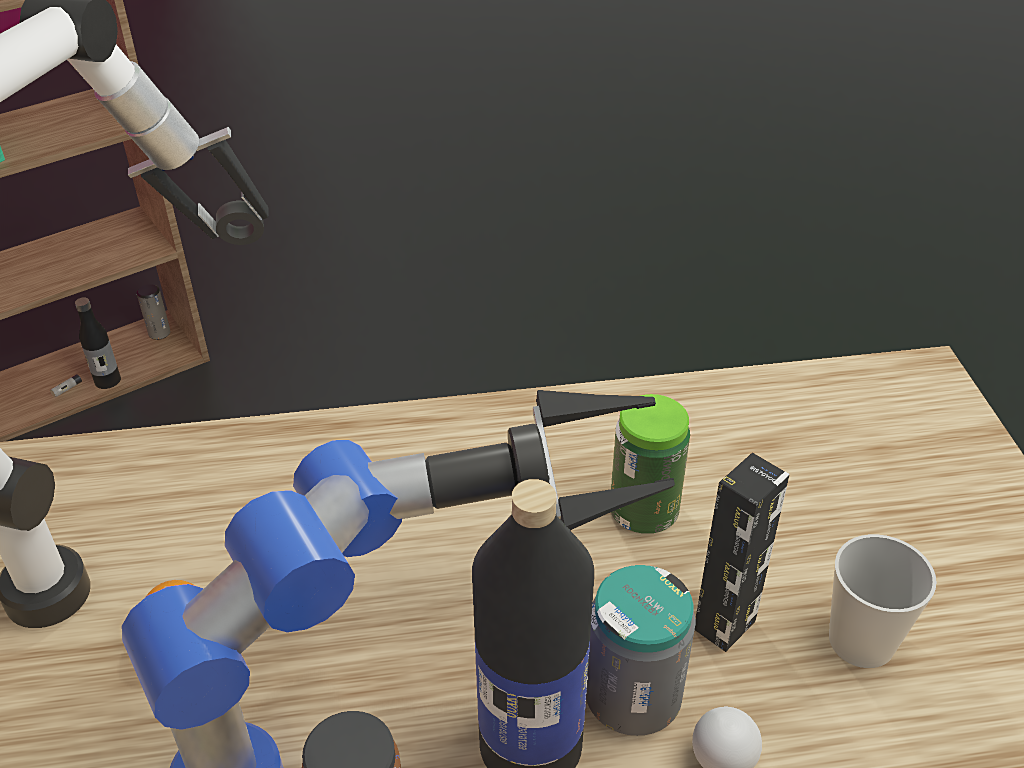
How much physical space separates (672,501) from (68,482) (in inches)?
24.96

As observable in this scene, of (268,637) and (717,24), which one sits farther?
(717,24)

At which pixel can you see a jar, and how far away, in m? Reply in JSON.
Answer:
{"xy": [649, 460], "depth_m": 1.055}

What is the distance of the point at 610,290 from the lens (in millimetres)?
2888

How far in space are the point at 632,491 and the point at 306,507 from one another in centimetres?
28.8

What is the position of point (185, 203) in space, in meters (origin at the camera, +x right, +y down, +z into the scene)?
(-0.371, -0.205, 1.273)

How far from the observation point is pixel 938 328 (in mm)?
2767

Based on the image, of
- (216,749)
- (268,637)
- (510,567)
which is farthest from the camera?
(268,637)

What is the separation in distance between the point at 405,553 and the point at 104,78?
0.55m

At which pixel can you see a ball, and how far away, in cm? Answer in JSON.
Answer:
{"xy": [726, 739], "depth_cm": 90.0}

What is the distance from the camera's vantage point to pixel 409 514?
944 mm

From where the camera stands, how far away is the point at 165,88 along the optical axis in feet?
12.23

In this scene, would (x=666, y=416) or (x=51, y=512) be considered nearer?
(x=666, y=416)

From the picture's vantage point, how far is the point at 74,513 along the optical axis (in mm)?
1155

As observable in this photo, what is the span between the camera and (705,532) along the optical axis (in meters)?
1.13

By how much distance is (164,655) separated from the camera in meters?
0.77

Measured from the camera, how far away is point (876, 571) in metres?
1.02

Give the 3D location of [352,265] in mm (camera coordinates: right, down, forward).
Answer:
(-423, -315, 2975)

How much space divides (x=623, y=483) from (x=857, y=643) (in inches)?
10.17
